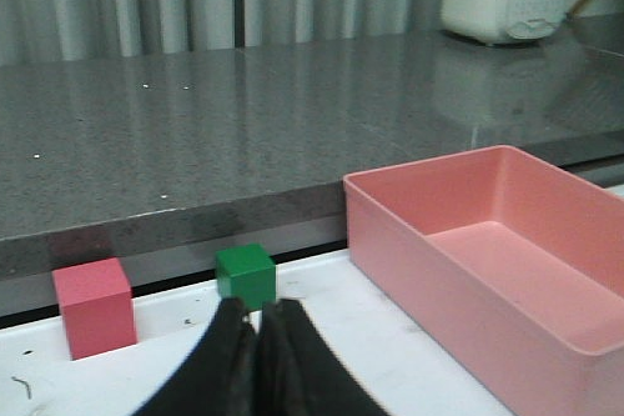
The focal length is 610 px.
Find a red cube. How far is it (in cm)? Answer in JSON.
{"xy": [92, 290], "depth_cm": 54.1}
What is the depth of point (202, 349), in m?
0.096
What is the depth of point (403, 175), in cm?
68.7
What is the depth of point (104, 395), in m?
0.512
